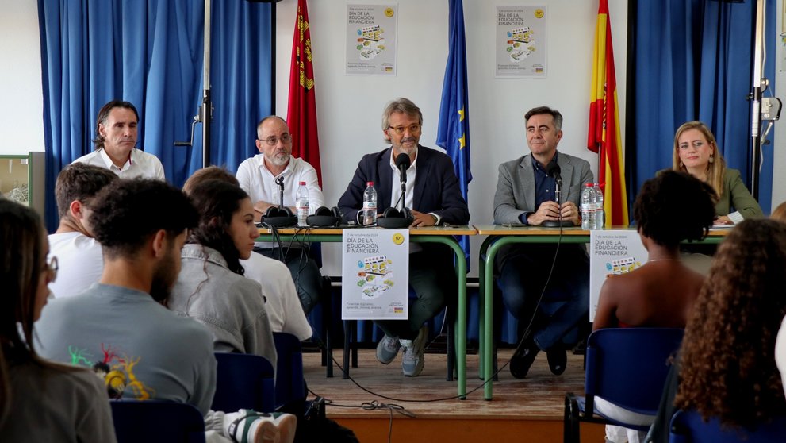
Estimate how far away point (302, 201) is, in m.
3.83
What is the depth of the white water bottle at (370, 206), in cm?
397.1
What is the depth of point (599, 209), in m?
3.59
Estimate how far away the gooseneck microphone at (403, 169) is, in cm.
379.1
